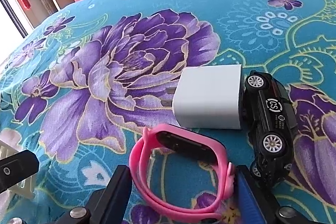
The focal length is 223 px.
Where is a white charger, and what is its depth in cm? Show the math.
Pixel: (210, 97)
Opposite edges: (173, 96), (239, 97)
Span in the image = √((239 − 173)² + (97 − 96)²) = 66 px
True span ≈ 4.1 cm
Distance from the camera = focal length × true span / span in the image = 223 × 4.1 / 66 = 13.9 cm
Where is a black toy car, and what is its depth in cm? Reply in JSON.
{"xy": [270, 125], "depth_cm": 10.9}
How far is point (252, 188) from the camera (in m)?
0.09
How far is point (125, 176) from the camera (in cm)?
10.7
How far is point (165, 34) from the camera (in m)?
0.23
